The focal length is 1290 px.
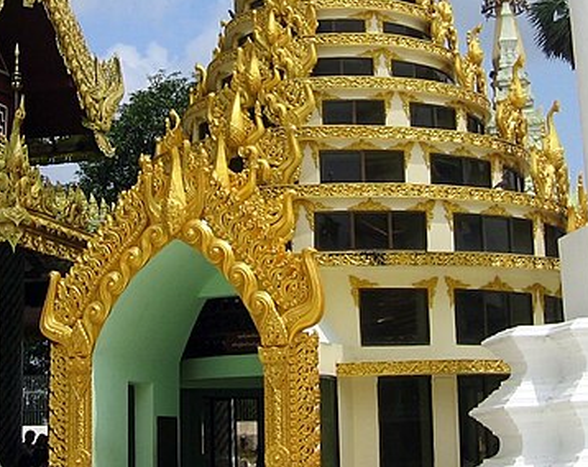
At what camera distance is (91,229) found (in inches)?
709

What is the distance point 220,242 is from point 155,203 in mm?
893

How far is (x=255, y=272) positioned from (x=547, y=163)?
6.75 metres

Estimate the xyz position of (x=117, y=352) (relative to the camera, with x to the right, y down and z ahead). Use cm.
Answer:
(-199, 133, 1460)

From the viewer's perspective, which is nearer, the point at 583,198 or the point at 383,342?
the point at 383,342

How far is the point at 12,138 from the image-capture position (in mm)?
15899

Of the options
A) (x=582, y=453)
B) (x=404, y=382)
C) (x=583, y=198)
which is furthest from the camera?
(x=583, y=198)

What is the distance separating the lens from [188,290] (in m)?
15.0

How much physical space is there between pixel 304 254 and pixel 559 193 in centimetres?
672

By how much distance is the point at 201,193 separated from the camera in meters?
13.4

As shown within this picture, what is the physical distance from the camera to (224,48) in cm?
1958

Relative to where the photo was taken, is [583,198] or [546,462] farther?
[583,198]

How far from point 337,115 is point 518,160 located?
2713 millimetres

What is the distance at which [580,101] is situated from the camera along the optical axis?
13.1m

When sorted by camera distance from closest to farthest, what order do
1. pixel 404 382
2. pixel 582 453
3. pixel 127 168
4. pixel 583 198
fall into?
pixel 582 453
pixel 404 382
pixel 583 198
pixel 127 168

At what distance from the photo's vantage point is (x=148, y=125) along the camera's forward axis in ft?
119

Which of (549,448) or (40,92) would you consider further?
(40,92)

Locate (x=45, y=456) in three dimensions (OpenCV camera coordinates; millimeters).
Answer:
(-3525, 3144, 18461)

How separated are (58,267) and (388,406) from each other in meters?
6.53

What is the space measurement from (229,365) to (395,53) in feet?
17.0

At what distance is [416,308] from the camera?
1592 cm

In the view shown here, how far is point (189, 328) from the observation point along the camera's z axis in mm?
16196

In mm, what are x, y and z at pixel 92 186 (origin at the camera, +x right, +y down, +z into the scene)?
(-5559, -1290, 35574)
